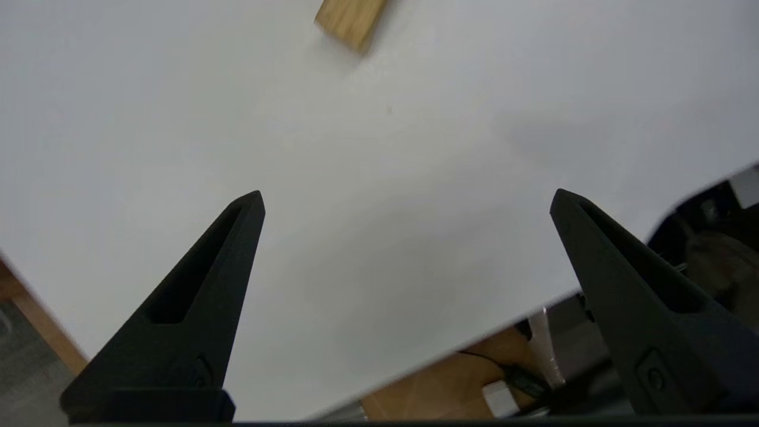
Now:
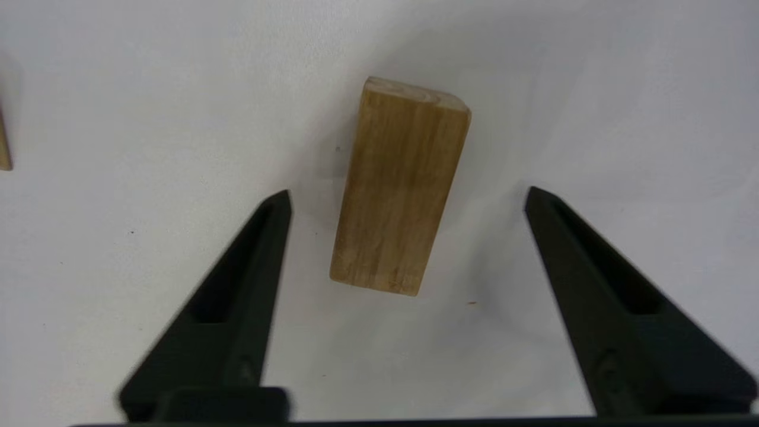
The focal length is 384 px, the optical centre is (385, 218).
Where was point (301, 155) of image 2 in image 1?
out of view
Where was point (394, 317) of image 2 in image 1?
[340, 105]
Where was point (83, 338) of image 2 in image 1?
[130, 55]
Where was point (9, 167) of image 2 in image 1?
out of view
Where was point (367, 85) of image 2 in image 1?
out of view
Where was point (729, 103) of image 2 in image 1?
[554, 22]
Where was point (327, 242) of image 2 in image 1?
[318, 34]
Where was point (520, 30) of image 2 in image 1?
out of view
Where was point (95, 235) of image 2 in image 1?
out of view
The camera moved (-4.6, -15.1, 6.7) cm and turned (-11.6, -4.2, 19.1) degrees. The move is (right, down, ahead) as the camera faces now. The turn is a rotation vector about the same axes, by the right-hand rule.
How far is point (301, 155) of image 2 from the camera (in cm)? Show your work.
In image 1: out of view, so can't triangulate
Depth by eye: about 13.2 cm
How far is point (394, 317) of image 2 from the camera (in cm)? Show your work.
In image 1: (340, 105)
Lens distortion: small
With the camera's turn undone = (340, 105) rotated by (11.6, 4.2, -19.1) degrees = (315, 36)
Shift in y = 36 - 317 = -281 px
Pixels from centre = 36 - 218 = -182 px
Depth = (focal length * move down - pixels from centre * move ahead) / shift = (384 * (-15.1) - (-182) * 6.7) / (-281) = (-5798.4 - (-1219.4)) / (-281) = -4579 / (-281) = 16.3 cm
